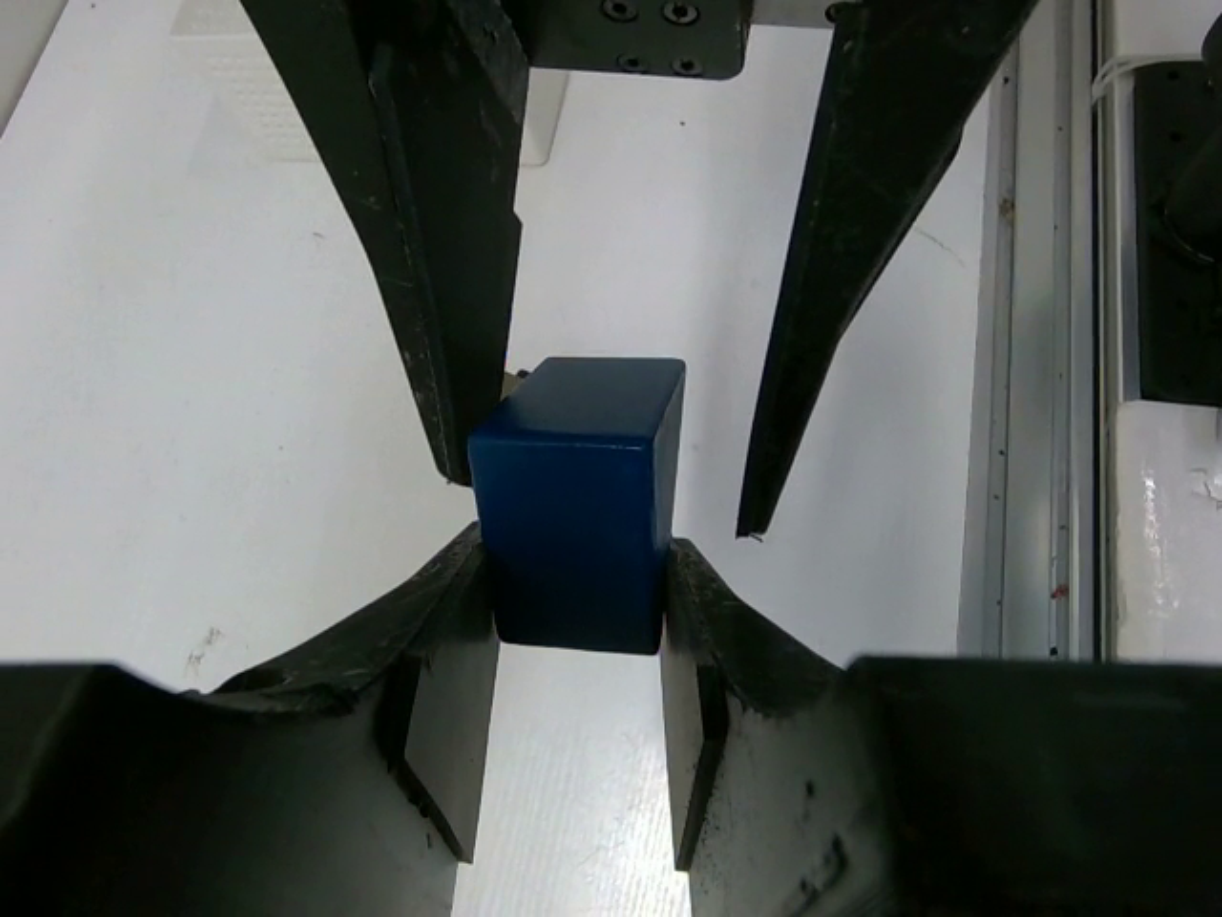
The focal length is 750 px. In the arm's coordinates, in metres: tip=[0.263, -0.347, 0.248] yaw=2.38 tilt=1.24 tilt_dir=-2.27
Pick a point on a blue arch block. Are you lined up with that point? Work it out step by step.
Blue arch block: at (575, 459)
Spot straight below the gripper: (580, 549)
Offset right in the image ≈ 0.007 m
Offset up in the image ≈ 0.004 m
Image right, in the arm's axes = (cos(yaw), sin(yaw)) = (cos(2.38), sin(2.38)) = (-0.724, 0.690)
Image up, in the arm's axes = (-sin(yaw), cos(yaw)) = (-0.690, -0.724)
Move = offset right · image right + offset up · image up = 0.007 · (-0.724, 0.690) + 0.004 · (-0.690, -0.724) = (-0.008, 0.002) m
Target = tip + move = (0.263, -0.347) + (-0.008, 0.002) = (0.255, -0.345) m
Length of the move = √((-0.008)² + 0.002²) = 0.008 m
Lined up (within 0.02 m)? 0.008 < 0.02, so yes
